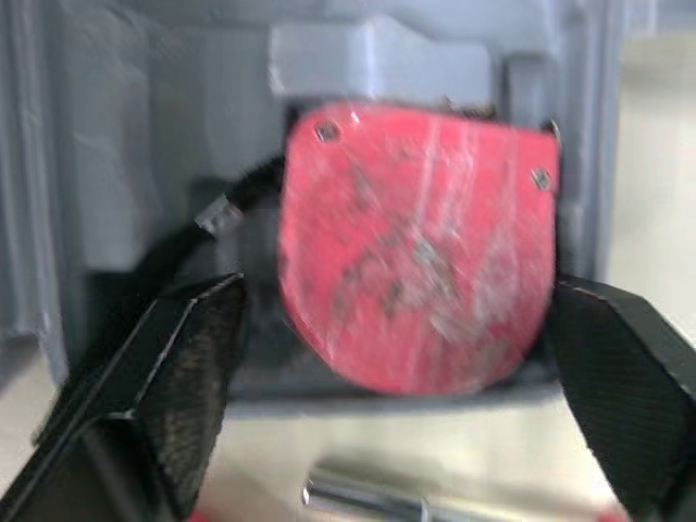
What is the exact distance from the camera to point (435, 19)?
0.292ft

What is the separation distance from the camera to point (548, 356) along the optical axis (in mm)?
95

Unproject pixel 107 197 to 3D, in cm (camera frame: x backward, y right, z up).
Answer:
(-8.8, -5.0, 1.3)

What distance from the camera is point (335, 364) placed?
0.08 metres

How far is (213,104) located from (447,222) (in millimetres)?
55

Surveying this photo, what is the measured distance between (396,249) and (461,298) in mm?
17

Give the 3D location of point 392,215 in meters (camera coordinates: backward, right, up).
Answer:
(-0.084, 0.009, 0.009)

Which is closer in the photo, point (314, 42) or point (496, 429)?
point (314, 42)

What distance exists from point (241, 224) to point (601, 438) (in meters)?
0.08

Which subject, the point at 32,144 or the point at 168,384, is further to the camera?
the point at 32,144

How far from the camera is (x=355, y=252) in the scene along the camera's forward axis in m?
0.08

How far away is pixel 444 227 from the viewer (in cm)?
8.5

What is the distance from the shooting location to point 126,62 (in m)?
0.09

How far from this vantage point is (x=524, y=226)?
86mm

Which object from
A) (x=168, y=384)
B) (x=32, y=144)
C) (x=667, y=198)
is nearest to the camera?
(x=168, y=384)

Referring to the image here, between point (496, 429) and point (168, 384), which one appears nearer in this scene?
point (168, 384)

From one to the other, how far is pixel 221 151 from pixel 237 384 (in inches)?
2.04

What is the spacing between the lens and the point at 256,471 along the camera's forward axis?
11.3 cm

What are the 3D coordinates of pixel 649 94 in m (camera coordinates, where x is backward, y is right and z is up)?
(-0.101, 0.072, 0.040)

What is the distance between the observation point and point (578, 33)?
0.285 ft

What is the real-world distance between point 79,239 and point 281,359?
49 millimetres

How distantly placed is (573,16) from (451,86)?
2.8cm

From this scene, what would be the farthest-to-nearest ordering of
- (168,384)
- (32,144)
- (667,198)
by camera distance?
(667,198), (32,144), (168,384)
